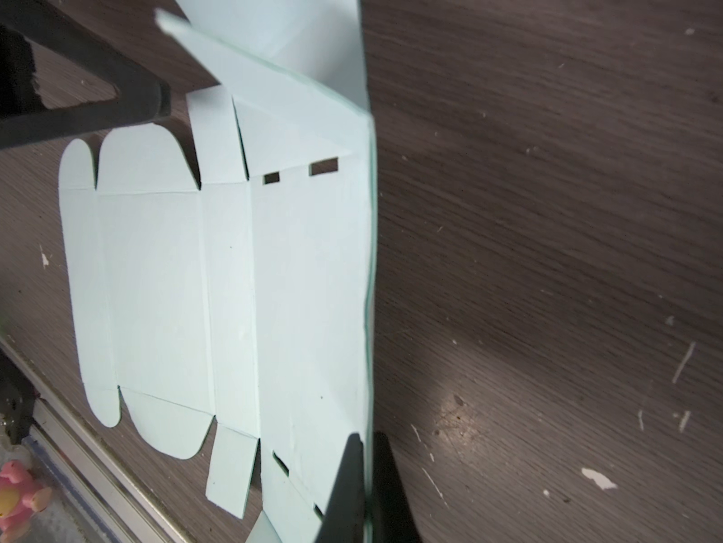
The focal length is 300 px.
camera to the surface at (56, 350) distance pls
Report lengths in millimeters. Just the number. 275
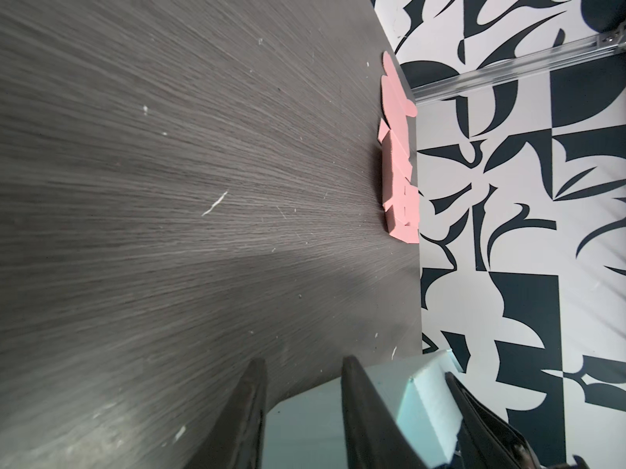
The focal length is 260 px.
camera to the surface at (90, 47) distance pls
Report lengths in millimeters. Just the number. 102
